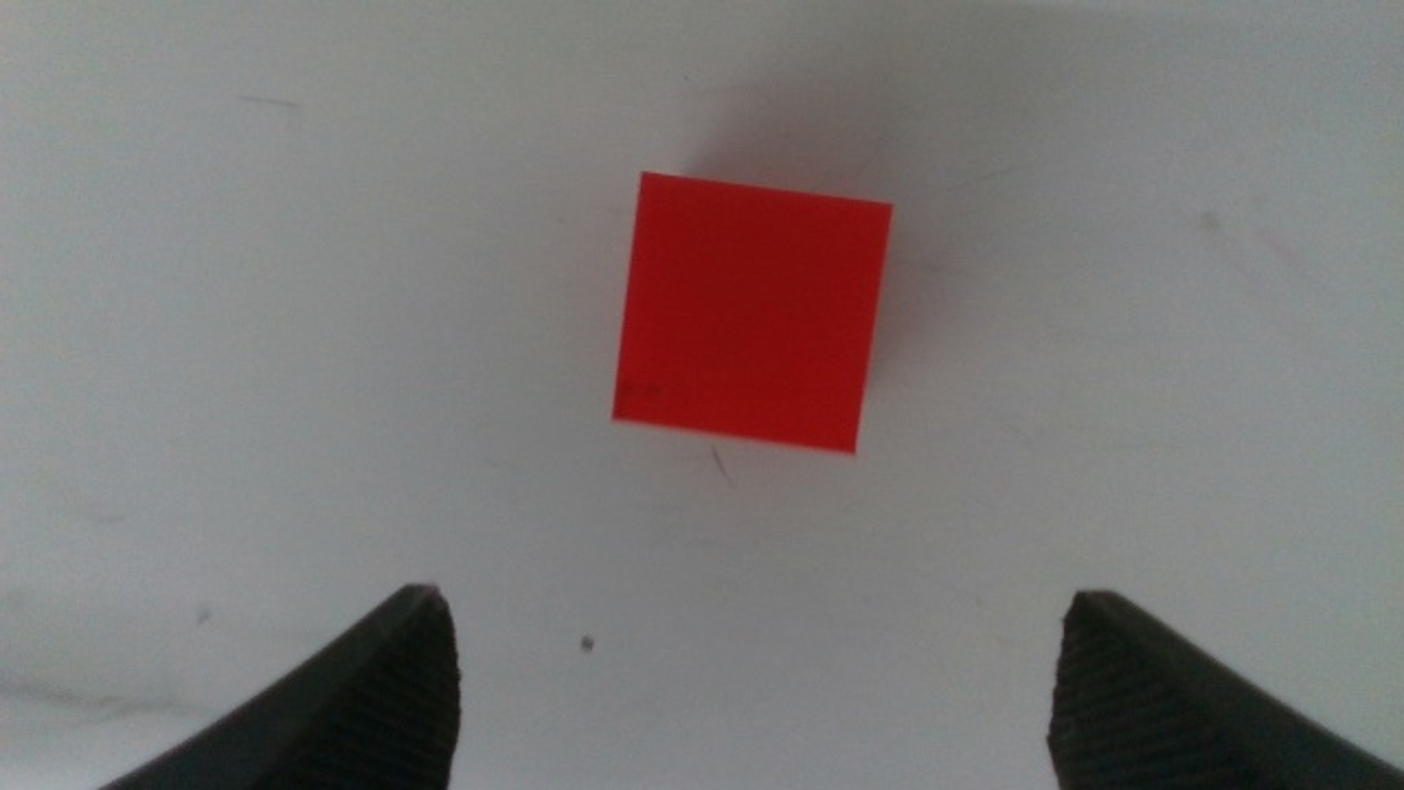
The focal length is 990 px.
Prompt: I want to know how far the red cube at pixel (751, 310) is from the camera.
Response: It's roughly 19.1 cm from the lens.

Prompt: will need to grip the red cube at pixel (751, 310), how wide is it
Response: The red cube at pixel (751, 310): about 4.7 cm.

